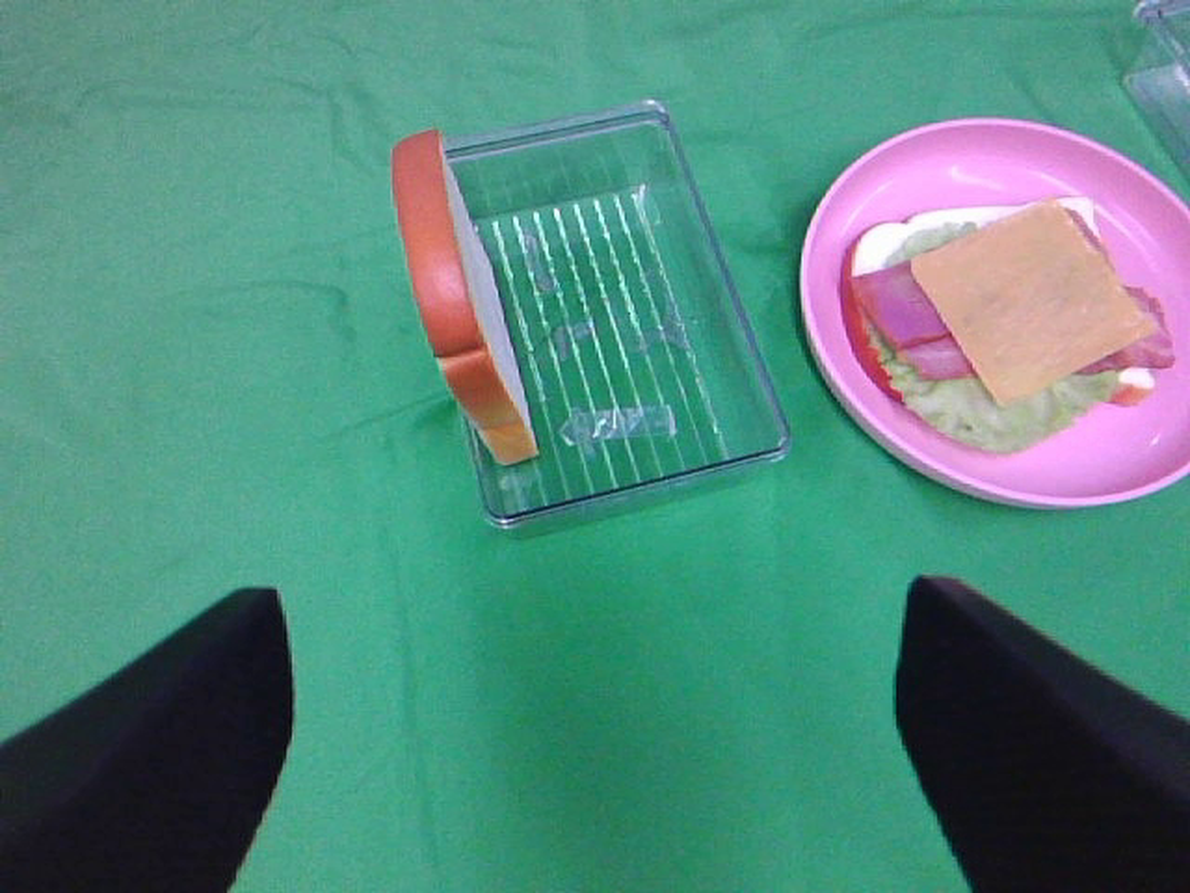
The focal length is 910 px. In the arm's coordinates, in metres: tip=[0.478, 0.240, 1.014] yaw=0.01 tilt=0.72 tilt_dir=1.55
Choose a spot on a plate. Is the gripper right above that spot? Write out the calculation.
Plate: pixel (1118, 454)
Going straight down, the gripper lands at: (558, 714)
Offset right in the image ≈ 0.259 m
Offset up in the image ≈ 0.118 m
Image right, in the arm's axes = (cos(yaw), sin(yaw)) = (cos(0.01), sin(0.01)) = (1.000, 0.010)
Image up, in the arm's axes = (-sin(yaw), cos(yaw)) = (-0.010, 1.000)
Move = offset right × image right + offset up × image up = 0.259 × (1.000, 0.010) + 0.118 × (-0.010, 1.000) = (0.258, 0.121) m
Goal = tip + move = (0.478, 0.240) + (0.258, 0.121) = (0.736, 0.361) m
Length of the move = √(0.258² + 0.121²) = 0.285 m
Lined up (within 0.02 m)? 0.285 ≥ 0.02, so no
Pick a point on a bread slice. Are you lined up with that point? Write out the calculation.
Bread slice: pixel (452, 278)
Going straight down, the gripper lands at: (558, 714)
Offset right in the image ≈ -0.041 m
Offset up in the image ≈ 0.137 m
Image right, in the arm's axes = (cos(yaw), sin(yaw)) = (cos(0.01), sin(0.01)) = (1.000, 0.010)
Image up, in the arm's axes = (-sin(yaw), cos(yaw)) = (-0.010, 1.000)
Move = offset right × image right + offset up × image up = -0.041 × (1.000, 0.010) + 0.137 × (-0.010, 1.000) = (-0.042, 0.137) m
Goal = tip + move = (0.478, 0.240) + (-0.042, 0.137) = (0.436, 0.377) m
Length of the move = √((-0.042)² + 0.137²) = 0.143 m
Lined up (within 0.02 m)? 0.143 ≥ 0.02, so no
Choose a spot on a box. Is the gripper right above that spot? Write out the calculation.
Box: pixel (651, 395)
Going straight down, the gripper lands at: (558, 714)
Offset right in the image ≈ 0.042 m
Offset up in the image ≈ 0.148 m
Image right, in the arm's axes = (cos(yaw), sin(yaw)) = (cos(0.01), sin(0.01)) = (1.000, 0.010)
Image up, in the arm's axes = (-sin(yaw), cos(yaw)) = (-0.010, 1.000)
Move = offset right × image right + offset up × image up = 0.042 × (1.000, 0.010) + 0.148 × (-0.010, 1.000) = (0.041, 0.148) m
Goal = tip + move = (0.478, 0.240) + (0.041, 0.148) = (0.519, 0.388) m
Length of the move = √(0.041² + 0.148²) = 0.154 m
Lined up (within 0.02 m)? 0.154 ≥ 0.02, so no
